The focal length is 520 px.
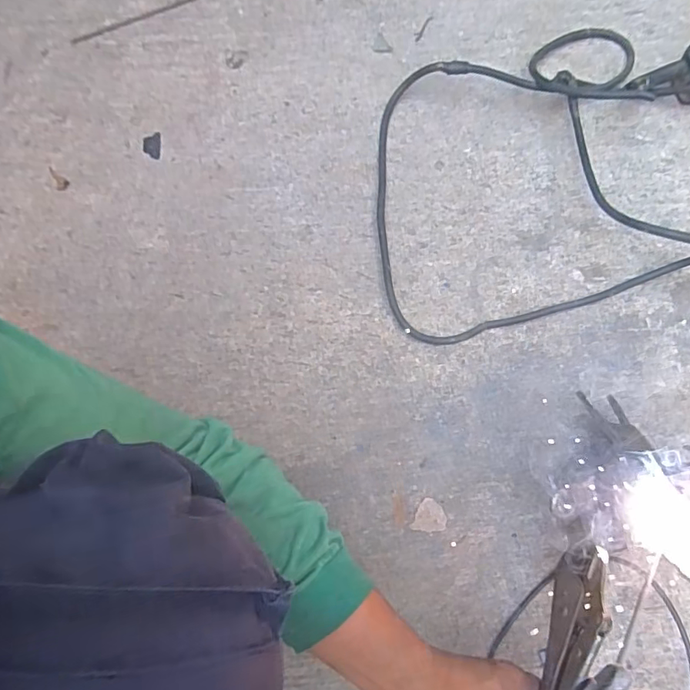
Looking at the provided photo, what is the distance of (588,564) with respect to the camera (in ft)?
1.27

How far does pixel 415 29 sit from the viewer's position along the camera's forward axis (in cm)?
69.2

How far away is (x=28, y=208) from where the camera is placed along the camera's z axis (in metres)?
0.70

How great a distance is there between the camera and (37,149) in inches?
28.67

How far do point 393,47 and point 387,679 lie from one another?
27.42 inches

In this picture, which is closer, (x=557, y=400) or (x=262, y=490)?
(x=262, y=490)

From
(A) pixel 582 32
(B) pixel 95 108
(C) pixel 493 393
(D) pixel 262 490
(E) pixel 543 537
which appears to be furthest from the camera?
(B) pixel 95 108

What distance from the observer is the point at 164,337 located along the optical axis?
2.019ft

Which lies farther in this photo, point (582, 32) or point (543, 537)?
point (582, 32)

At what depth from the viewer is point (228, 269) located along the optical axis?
2.070 feet

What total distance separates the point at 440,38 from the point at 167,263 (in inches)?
17.08

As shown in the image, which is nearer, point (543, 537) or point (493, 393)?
point (543, 537)

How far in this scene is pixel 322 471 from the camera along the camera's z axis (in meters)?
0.54

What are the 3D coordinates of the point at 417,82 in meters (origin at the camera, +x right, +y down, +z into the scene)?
(0.095, -0.309, 0.655)

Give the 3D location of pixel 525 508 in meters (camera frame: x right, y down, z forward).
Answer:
(0.186, 0.169, 0.488)

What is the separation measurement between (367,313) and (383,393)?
0.303 feet

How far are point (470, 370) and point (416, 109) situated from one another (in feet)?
1.09

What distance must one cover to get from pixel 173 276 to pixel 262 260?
10.3cm

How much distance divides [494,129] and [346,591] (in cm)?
54.6

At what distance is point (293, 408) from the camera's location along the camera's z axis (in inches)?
22.22

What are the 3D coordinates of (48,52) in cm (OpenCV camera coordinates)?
(-35.6, -35.5, 77.1)

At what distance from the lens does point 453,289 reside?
575mm

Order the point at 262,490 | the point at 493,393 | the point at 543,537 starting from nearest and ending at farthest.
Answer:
1. the point at 262,490
2. the point at 543,537
3. the point at 493,393
